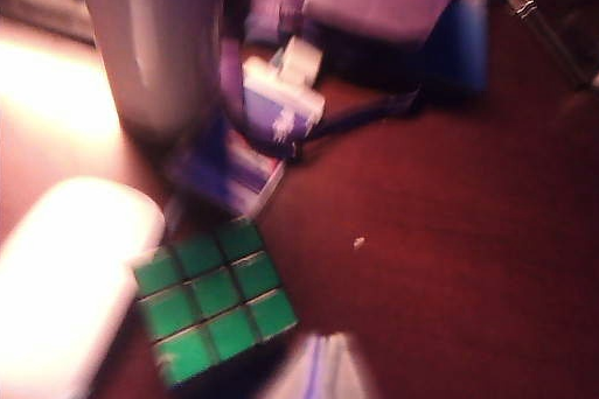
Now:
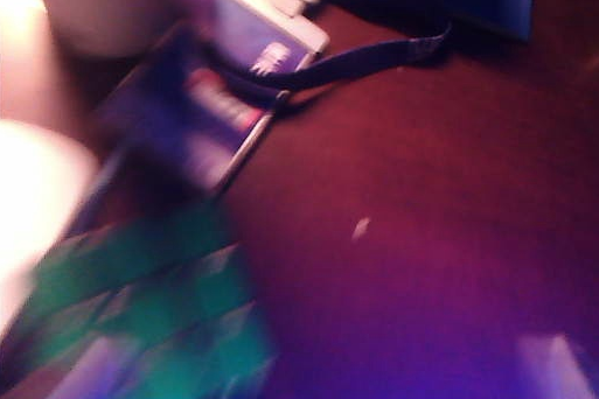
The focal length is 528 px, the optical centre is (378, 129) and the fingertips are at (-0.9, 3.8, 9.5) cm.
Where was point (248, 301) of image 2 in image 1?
[281, 286]
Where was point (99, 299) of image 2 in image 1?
[175, 288]
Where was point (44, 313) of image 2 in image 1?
[138, 296]
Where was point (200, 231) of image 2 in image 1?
[242, 240]
